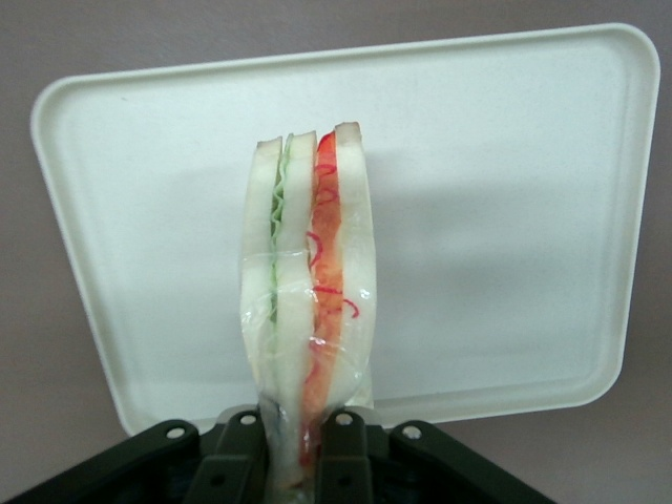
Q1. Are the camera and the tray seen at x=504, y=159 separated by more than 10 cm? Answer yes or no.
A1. yes

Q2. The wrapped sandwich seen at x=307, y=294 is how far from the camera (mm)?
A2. Somewhere near 141 mm.

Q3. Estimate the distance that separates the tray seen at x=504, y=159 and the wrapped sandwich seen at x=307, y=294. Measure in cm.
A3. approx 19.0 cm

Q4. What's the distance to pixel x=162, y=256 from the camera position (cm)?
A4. Pixel x=162, y=256 sits about 27.7 cm away.

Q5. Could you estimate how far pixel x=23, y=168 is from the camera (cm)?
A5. Pixel x=23, y=168 sits about 25.8 cm away.

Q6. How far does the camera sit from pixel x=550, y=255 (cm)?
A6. Its depth is about 28.8 cm.

